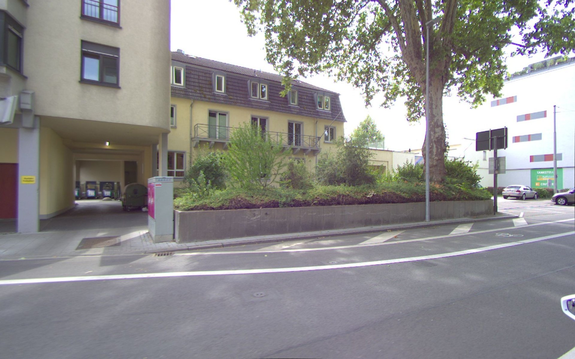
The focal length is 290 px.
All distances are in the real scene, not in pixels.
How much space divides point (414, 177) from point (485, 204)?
14.7 feet

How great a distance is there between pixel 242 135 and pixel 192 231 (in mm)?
3735

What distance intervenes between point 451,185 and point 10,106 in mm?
17399

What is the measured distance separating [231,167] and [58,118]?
20.6 feet

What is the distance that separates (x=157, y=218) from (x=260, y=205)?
122 inches

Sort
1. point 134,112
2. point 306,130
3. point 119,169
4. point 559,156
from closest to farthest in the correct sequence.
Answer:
point 134,112
point 306,130
point 119,169
point 559,156

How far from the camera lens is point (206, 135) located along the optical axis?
893 inches

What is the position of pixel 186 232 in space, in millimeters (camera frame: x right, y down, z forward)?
(-2893, 1362, 8261)

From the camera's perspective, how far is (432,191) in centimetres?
1413

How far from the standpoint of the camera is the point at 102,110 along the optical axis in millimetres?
10533

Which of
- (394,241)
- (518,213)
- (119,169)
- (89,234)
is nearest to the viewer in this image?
(394,241)

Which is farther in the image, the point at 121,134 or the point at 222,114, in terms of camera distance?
the point at 222,114

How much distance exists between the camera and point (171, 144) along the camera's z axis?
845 inches

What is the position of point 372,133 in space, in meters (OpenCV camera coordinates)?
(13.69, -7.62, 48.62)

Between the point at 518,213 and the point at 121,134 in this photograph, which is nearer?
the point at 121,134

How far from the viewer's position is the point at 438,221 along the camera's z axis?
43.1 ft

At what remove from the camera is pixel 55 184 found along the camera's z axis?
43.5ft

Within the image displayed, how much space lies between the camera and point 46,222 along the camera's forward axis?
10821 mm

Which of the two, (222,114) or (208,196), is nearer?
(208,196)

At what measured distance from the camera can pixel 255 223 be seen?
931 cm

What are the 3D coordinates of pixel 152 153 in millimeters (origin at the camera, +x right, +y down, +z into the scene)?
(-7441, -1476, 15954)

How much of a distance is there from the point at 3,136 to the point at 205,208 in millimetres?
8890

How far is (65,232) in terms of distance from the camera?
31.1ft
